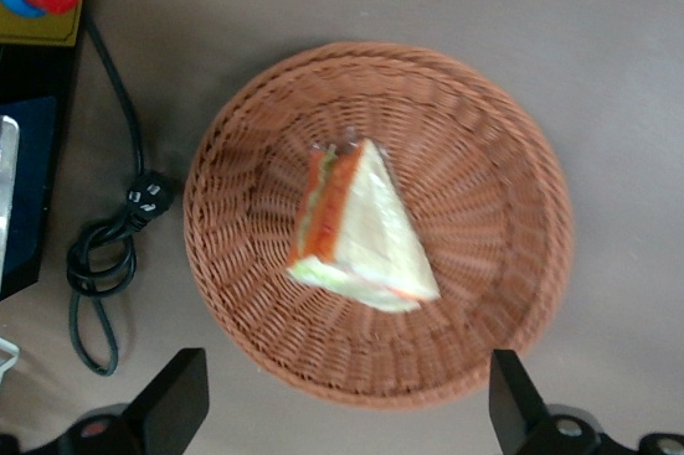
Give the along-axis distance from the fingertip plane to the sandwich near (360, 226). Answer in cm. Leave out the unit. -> 15.3
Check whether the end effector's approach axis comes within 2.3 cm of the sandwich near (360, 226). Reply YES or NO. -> YES.
